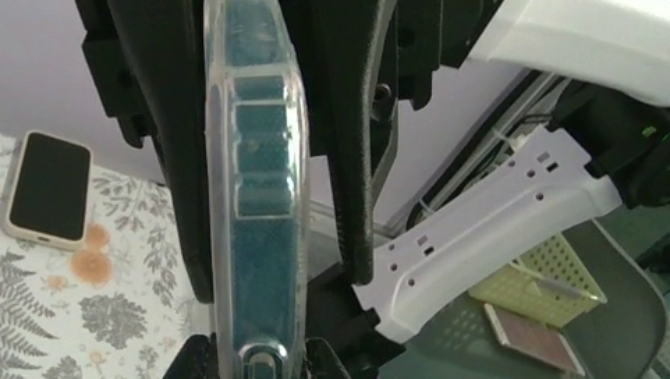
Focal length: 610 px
- Is pixel [652, 241] further back in the scene than pixel [126, 219]? Answer yes or no.
- Yes
- I need to know: is pixel [304, 39] over 0.098 metres from the camera? Answer yes or no.
- Yes
- Find the distance between pixel [404, 114] and the camera. Round it.
- 0.79 metres
